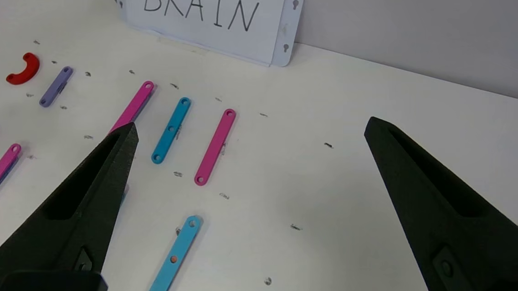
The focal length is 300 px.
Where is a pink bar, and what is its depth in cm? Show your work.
Pixel: (221, 133)
Endpoints: (198, 184), (232, 109)
Size in the image = sqrt((232 - 198)**2 + (184 - 109)**2) = 82 px
Actual size ~ 12.8 cm
Depth = focal length * actual size / size in the image = 300 * 12.8 / 82 = 46.8 cm
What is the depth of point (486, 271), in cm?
7.3
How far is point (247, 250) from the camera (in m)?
0.383
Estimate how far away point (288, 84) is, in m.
0.478
